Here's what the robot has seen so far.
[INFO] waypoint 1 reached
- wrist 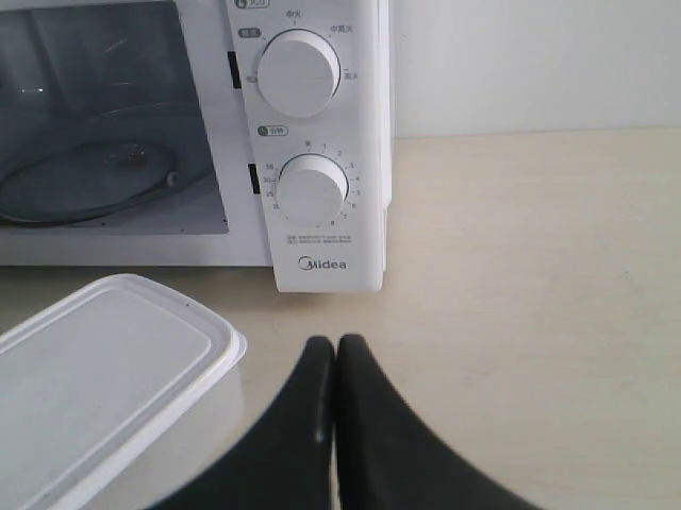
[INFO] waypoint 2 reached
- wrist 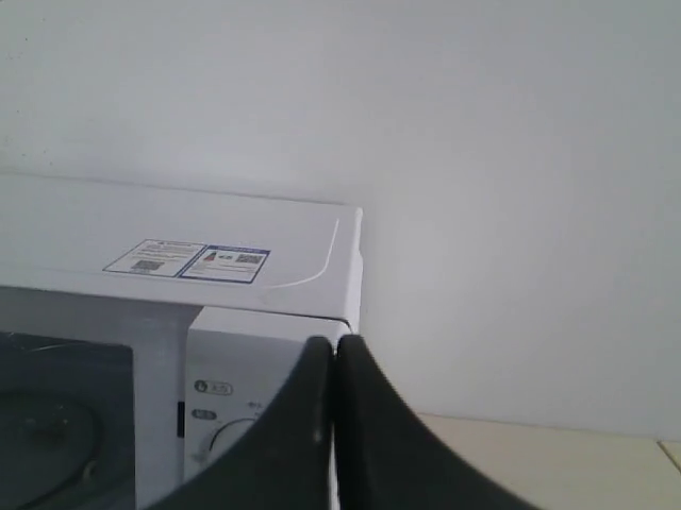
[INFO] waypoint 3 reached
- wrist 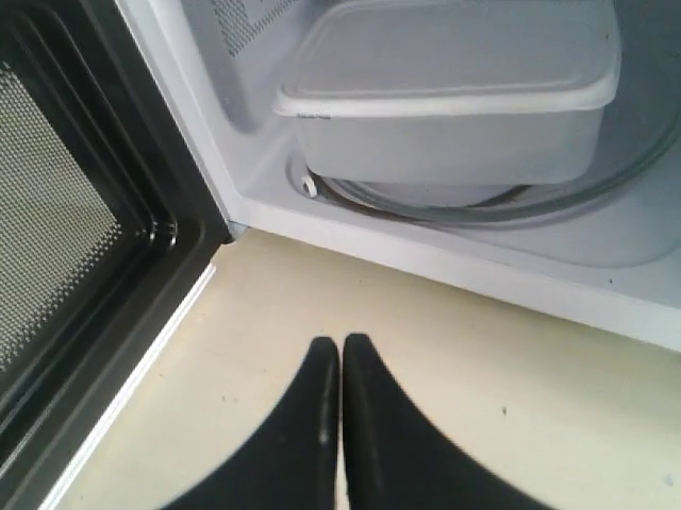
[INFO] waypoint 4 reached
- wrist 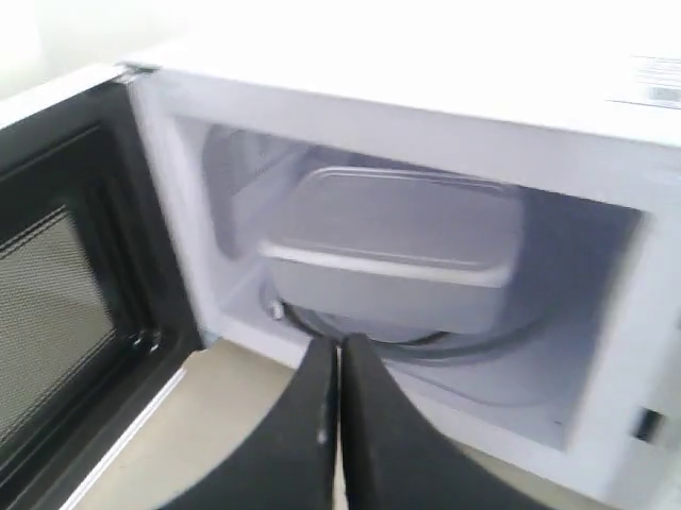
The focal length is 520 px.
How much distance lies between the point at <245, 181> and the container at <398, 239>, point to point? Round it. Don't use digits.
Six inches

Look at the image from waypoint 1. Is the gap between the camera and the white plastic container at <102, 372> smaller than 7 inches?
No

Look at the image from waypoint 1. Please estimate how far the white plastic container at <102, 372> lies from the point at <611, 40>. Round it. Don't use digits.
Twenty-three inches

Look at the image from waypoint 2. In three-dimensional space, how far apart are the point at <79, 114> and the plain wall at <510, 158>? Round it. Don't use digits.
Eighteen inches

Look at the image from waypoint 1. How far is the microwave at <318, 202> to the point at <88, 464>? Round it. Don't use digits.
Seven inches

